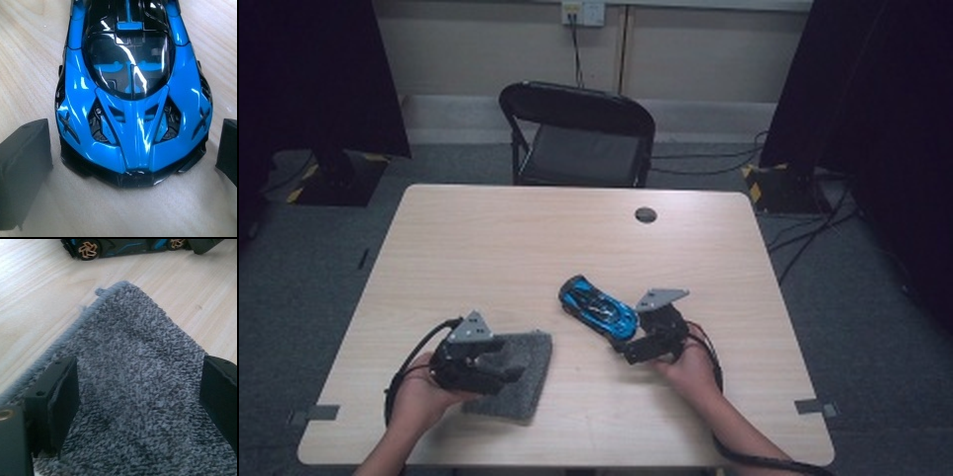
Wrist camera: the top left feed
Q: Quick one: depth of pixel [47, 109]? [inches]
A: Roughly 5 in
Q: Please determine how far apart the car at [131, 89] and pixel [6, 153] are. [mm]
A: Roughly 55 mm
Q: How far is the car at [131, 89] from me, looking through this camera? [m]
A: Roughly 0.09 m
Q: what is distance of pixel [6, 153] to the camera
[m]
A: Roughly 0.06 m
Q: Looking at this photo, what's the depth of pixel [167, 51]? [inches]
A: Roughly 4 in
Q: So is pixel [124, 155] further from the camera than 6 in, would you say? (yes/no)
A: No
